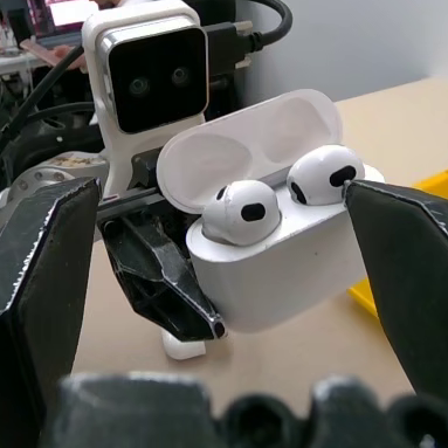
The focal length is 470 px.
The real-world width of the earbud at (x=241, y=214) is close to 2.0 cm.
The distance from the camera to the earbud at (x=241, y=214) comes out to 11.3 cm.
